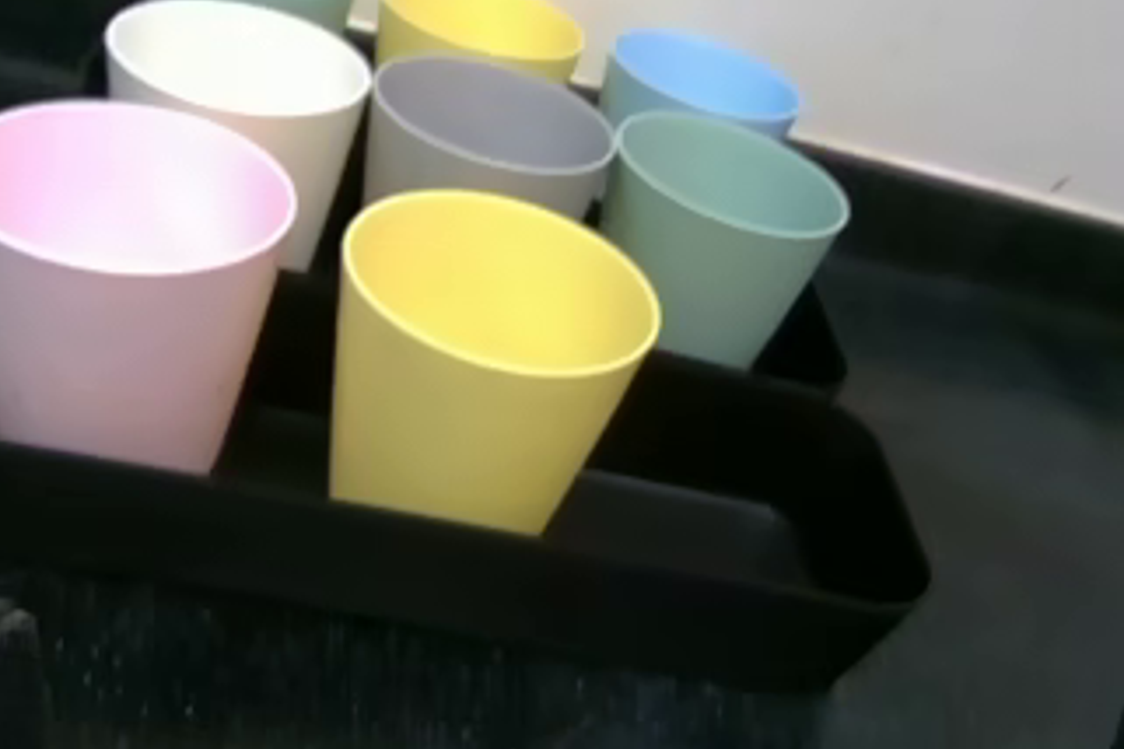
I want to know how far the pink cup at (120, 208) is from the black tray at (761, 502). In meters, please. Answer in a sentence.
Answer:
Taking depth into account, the pink cup at (120, 208) and the black tray at (761, 502) are 0.226m apart.
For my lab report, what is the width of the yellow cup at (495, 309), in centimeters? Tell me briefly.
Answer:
The estimated width of the yellow cup at (495, 309) is 7.0cm.
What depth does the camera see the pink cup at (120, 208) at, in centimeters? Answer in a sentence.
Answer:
From the lens, the pink cup at (120, 208) is about 30.5cm away.
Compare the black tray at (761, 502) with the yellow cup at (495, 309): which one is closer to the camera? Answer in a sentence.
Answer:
Comparing the black tray at (761, 502) and the yellow cup at (495, 309), the smaller distance from the camera belongs to the yellow cup.
